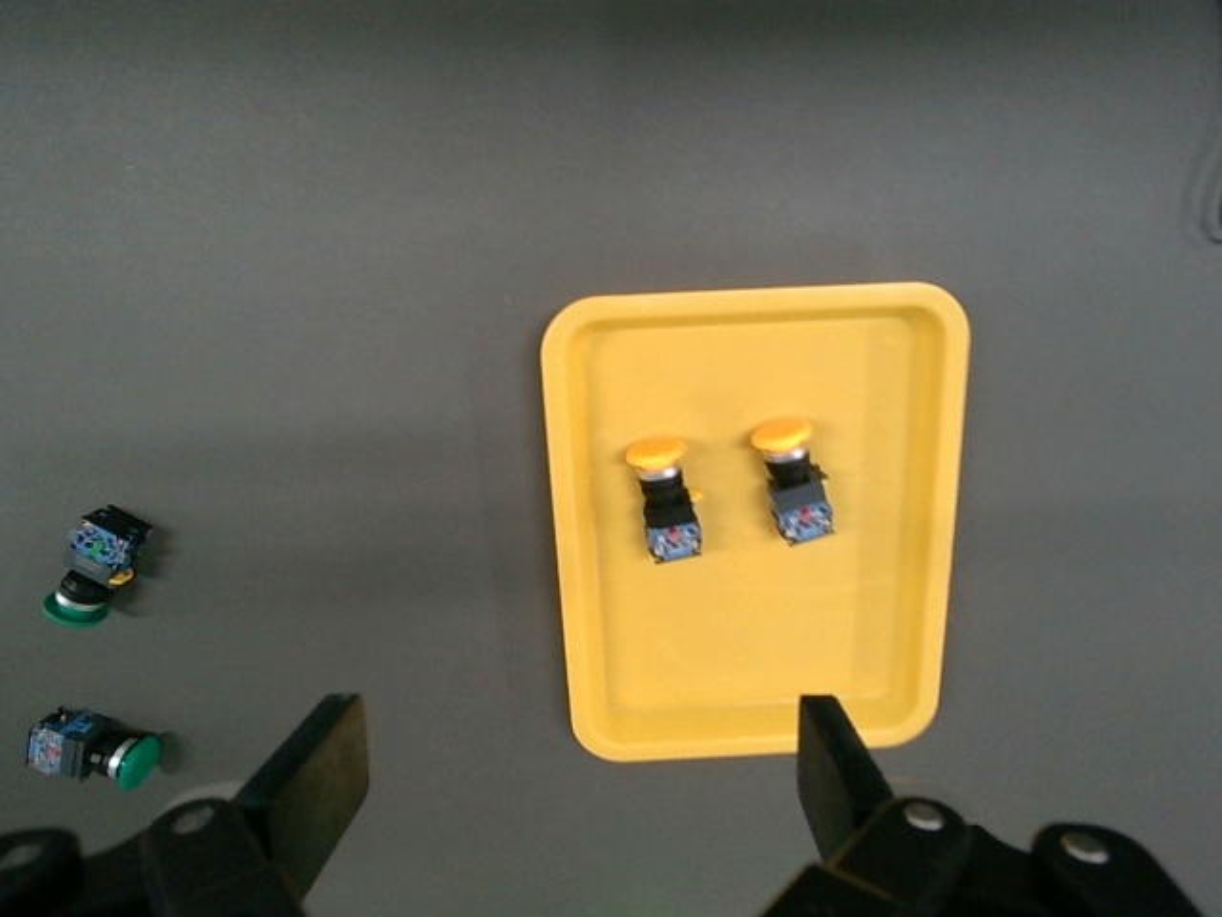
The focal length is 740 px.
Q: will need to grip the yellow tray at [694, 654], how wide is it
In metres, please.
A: 0.265
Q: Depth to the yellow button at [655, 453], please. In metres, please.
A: 0.478
